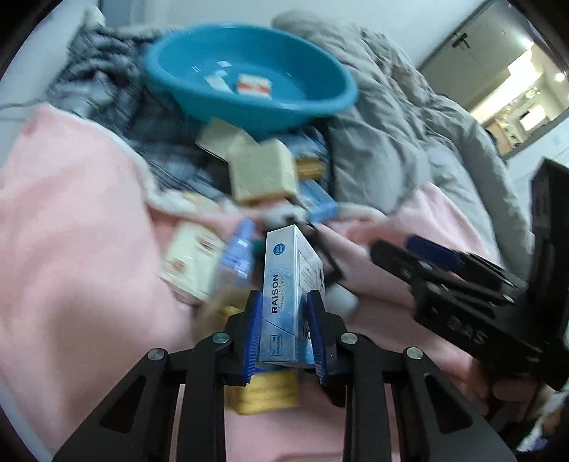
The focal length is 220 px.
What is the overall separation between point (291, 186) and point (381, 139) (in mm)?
156

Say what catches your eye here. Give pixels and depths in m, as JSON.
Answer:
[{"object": "gold packet", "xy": [263, 391], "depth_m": 0.132}, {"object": "blue-and-white RAISON pack", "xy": [290, 281], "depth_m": 0.122}]

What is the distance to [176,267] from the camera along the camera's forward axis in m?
0.18

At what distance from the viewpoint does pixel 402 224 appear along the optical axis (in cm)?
21.2

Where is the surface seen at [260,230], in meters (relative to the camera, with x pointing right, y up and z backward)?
(-0.026, 0.011, -0.239)

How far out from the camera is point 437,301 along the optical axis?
0.256ft

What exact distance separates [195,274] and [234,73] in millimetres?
400

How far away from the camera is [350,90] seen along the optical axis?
271mm

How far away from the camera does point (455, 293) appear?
79 millimetres

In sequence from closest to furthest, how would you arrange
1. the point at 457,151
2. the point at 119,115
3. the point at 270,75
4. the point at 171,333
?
the point at 171,333
the point at 119,115
the point at 270,75
the point at 457,151

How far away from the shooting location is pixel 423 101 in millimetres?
460

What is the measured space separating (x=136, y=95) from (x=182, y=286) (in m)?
0.30

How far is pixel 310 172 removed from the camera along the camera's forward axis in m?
0.28

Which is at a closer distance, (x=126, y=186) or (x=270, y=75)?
(x=126, y=186)

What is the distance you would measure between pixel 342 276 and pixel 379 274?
0.127 feet

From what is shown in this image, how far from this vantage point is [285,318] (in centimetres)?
11.1

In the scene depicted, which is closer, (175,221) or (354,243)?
(175,221)

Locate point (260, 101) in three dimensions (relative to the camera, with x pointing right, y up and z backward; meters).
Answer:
(-0.024, 0.141, -0.189)
